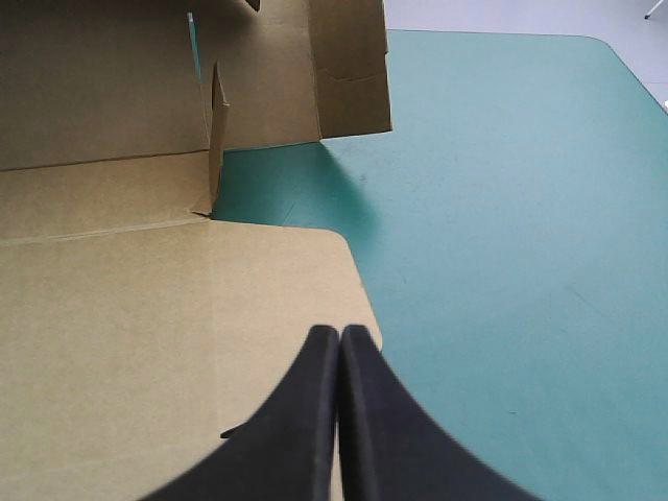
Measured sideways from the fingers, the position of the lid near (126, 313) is 13.1 cm to the left.
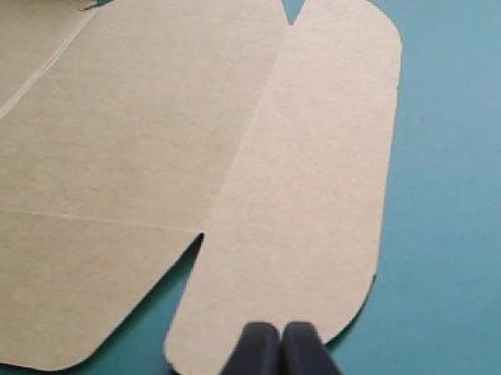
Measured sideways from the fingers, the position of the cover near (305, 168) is 2.1 cm to the right.
